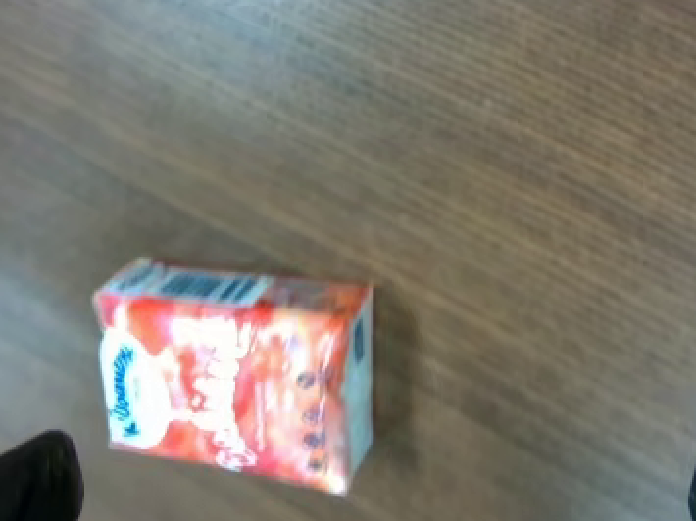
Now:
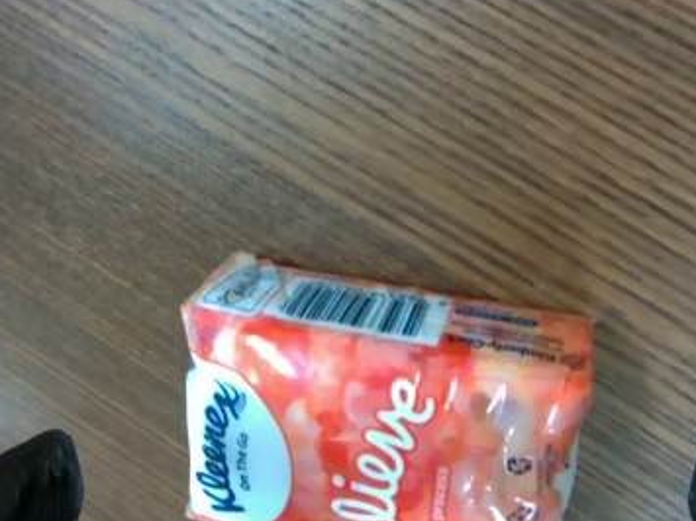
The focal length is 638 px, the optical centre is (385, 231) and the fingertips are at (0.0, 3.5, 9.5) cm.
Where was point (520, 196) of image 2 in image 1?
[319, 206]
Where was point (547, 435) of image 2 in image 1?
[321, 359]
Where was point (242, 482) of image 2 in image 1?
[138, 412]
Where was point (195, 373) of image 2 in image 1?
[104, 339]
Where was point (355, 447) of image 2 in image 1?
[202, 377]
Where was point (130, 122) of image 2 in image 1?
[61, 172]
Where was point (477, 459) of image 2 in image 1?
[277, 377]
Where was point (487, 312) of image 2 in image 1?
[294, 284]
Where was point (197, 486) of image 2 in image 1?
[112, 421]
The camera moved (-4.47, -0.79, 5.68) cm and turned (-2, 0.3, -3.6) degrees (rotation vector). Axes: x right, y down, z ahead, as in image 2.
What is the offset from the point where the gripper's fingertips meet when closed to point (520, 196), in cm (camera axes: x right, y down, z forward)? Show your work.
Same point in image 1: (319, 206)
Lens distortion: small
With the camera's turn undone = (319, 206) rotated by (2, -0.3, 3.6) degrees = (318, 179)
Parallax in x = 318 - 520 = -202 px
Pixels from centre = 318 - 385 = -67 px
Depth = (focal length · move right - pixels from centre · move ahead) / parallax = (638 · (-4.47) - (-67) · 5.68) / (-202) = (-2851.86 - (-380.56)) / (-202) = -2471.3 / (-202) = 12.2 cm
Right of the camera = (x - centre x) · depth / focal length = (520 - 385) · 12.2 / 638 = 2.6 cm
Down from the camera = (y - centre y) · depth / focal length = (196 - 231) · 12.2 / 638 = -0.7 cm
Offset = (right, down, depth) - fingertips = (2.6, -0.7, 12.2) - (0.0, 3.5, 9.5) = (2.6, -4.2, 2.7) cm
Between the fingers? no
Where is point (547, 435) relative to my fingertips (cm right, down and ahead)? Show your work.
Same point in image 1: (321, 359)
Lens distortion: small
With the camera's turn undone = (321, 359) rotated by (2, -0.3, 3.6) degrees = (311, 332)
Parallax in x = 311 - 547 = -236 px
Pixels from centre = 311 - 385 = -74 px
Depth = (focal length · move right - pixels from centre · move ahead) / parallax = (638 · (-4.47) - (-74) · 5.68) / (-236) = (-2851.86 - (-420.32)) / (-236) = -2431.54 / (-236) = 10.3 cm
Right of the camera = (x - centre x) · depth / focal length = (547 - 385) · 10.3 / 638 = 2.6 cm
Down from the camera = (y - centre y) · depth / focal length = (435 - 231) · 10.3 / 638 = 3.3 cm
Offset = (right, down, depth) - fingertips = (2.6, 3.3, 10.3) - (0.0, 3.5, 9.5) = (2.6, -0.2, 0.8) cm
Between the fingers? maybe
